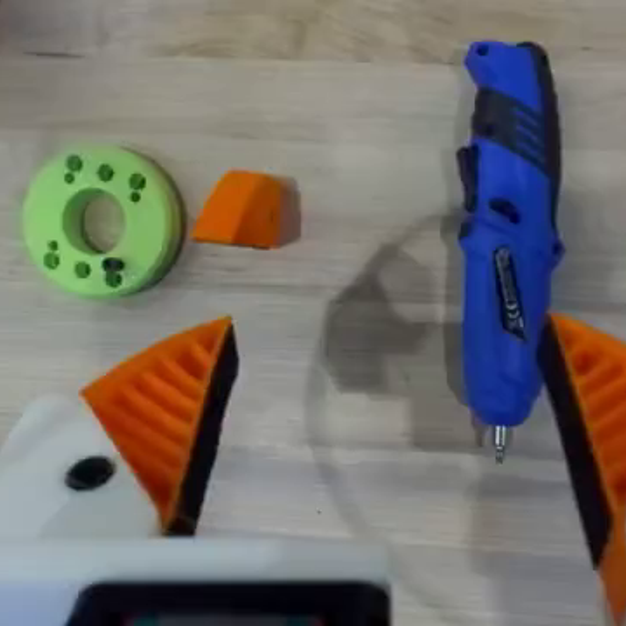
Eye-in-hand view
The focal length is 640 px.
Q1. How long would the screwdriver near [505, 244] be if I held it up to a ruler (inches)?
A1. 7.9

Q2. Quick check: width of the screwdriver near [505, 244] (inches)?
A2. 2.1

